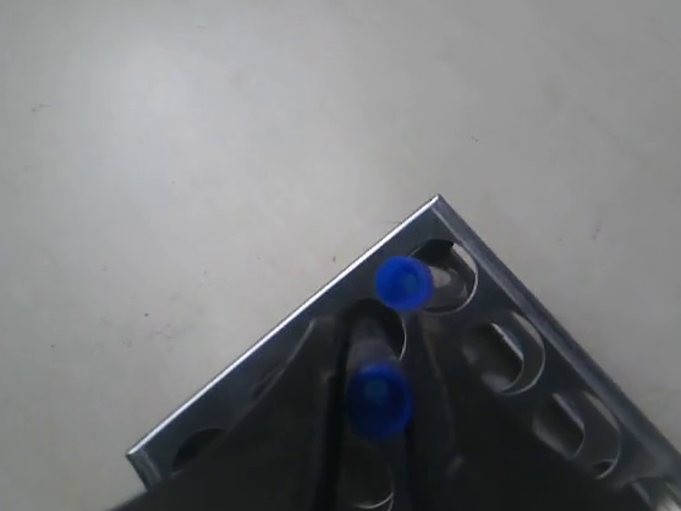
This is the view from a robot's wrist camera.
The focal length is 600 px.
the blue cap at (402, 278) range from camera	13 centimetres
